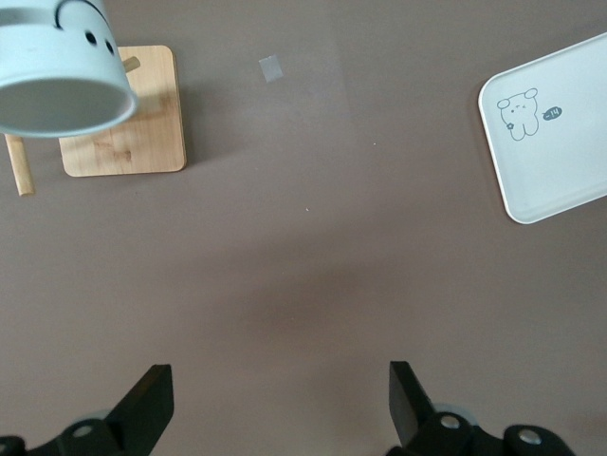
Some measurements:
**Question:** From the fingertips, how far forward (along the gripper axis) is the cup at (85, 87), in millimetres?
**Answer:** 100 mm.

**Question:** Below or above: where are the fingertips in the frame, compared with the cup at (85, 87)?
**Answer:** Below.

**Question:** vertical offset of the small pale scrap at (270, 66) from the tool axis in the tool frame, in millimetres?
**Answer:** 253 mm up.

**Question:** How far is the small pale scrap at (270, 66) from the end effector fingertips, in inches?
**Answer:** 17.0 in.

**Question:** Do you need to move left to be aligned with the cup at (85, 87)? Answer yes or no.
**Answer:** Yes.

